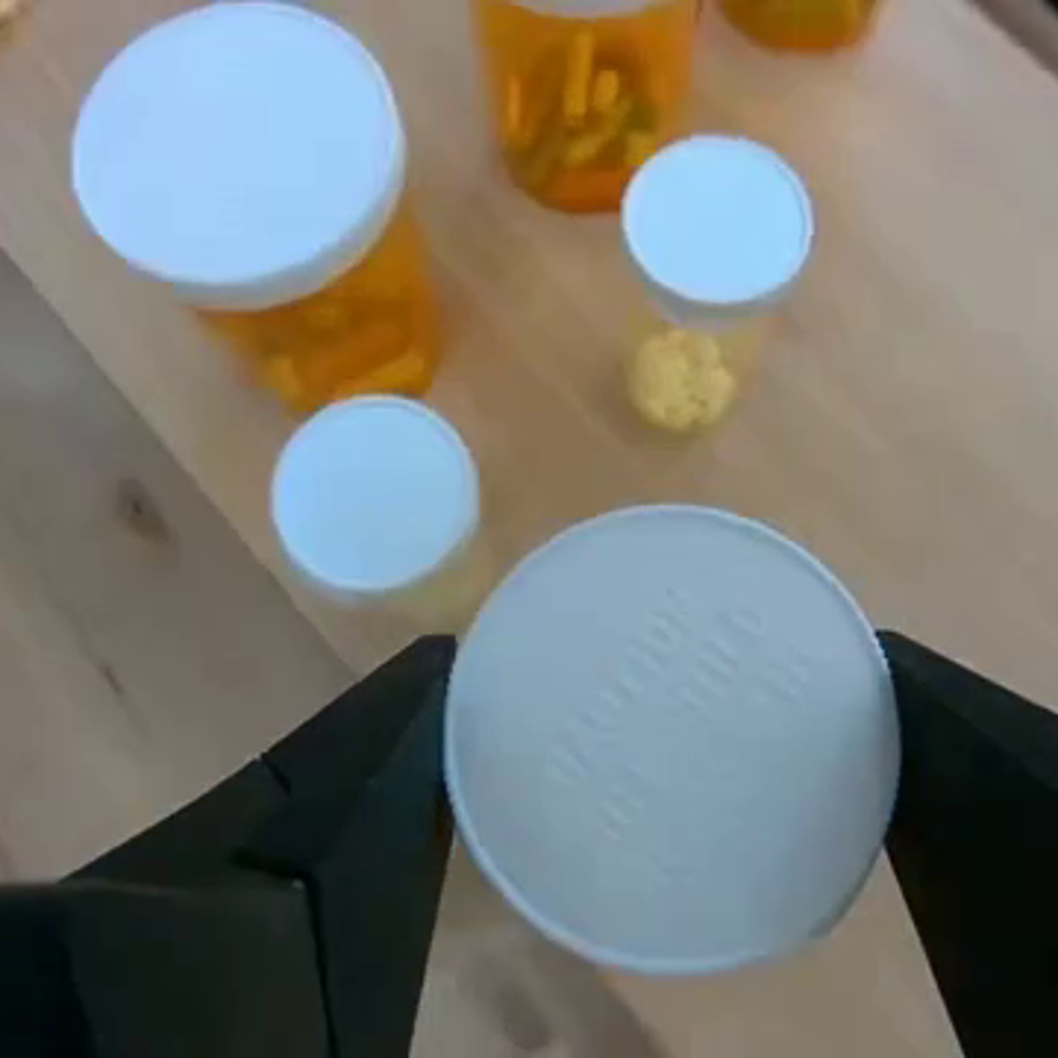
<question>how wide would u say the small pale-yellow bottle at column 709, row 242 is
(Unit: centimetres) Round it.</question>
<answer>Just about 2 centimetres.</answer>
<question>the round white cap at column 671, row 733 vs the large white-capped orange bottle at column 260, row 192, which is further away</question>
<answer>It's the large white-capped orange bottle.</answer>
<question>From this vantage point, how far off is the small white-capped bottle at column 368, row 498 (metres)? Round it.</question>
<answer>Its depth is about 0.12 metres.</answer>
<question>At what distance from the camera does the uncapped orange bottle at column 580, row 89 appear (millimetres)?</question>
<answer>Roughly 169 millimetres.</answer>
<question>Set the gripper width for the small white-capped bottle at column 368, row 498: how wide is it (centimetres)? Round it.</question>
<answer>Around 3 centimetres across.</answer>
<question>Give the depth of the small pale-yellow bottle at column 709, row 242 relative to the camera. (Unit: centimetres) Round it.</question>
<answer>That's 13 centimetres.</answer>
